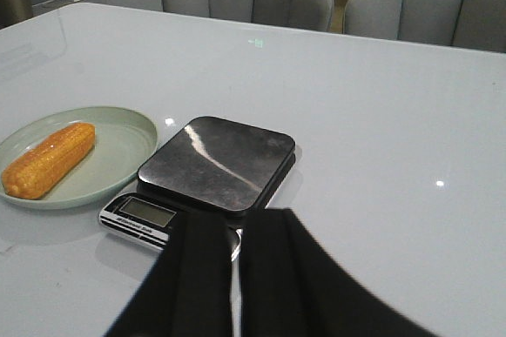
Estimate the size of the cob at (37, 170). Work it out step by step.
True size ~ 12.4 cm
Edges: (7, 193), (94, 130)
Size in the image = sqrt((94 - 7)**2 + (193 - 130)**2) = 107 px
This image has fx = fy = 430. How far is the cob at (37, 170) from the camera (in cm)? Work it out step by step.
Distance = focal length * true size / size in the image = 430 * 12.4 / 107 = 49.8 cm
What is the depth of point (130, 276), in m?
0.382
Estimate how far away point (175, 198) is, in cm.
42.1
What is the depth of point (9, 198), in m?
0.437
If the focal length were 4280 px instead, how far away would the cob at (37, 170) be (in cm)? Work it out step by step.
Distance = focal length * true size / size in the image = 4280 * 12.4 / 107 = 496.0 cm
